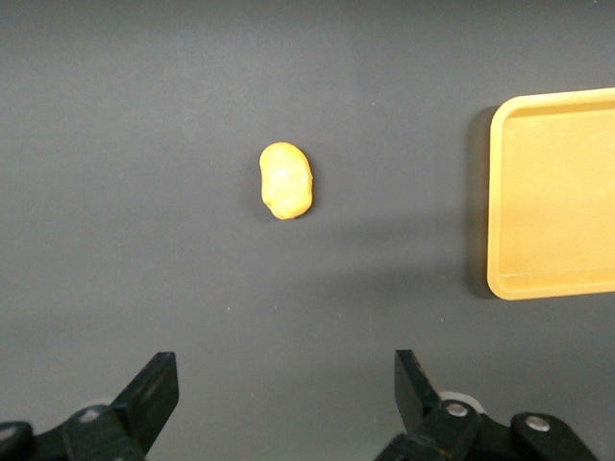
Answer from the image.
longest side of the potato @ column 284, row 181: 92 millimetres
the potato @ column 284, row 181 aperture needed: 62 millimetres
